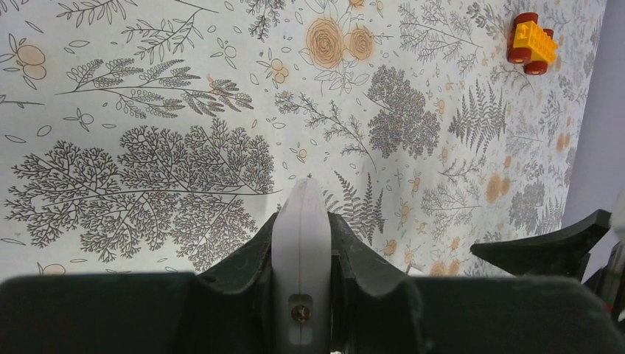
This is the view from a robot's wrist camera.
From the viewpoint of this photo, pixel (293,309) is 3.4 inches away.
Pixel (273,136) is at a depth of 9.7 inches.
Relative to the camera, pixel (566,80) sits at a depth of 23.7 inches.
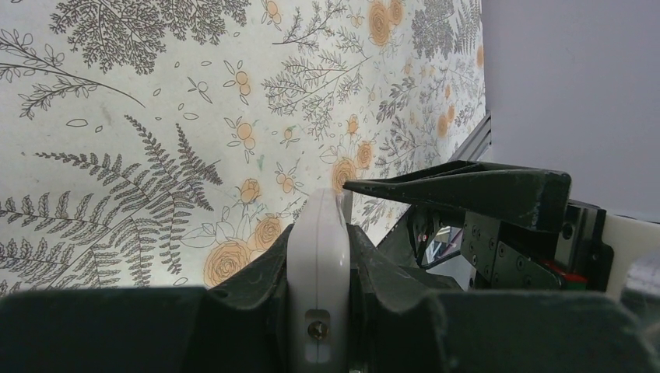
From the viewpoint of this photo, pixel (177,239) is 8.3 inches away.
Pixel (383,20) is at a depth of 14.3 inches.
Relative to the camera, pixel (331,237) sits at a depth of 3.4 inches.
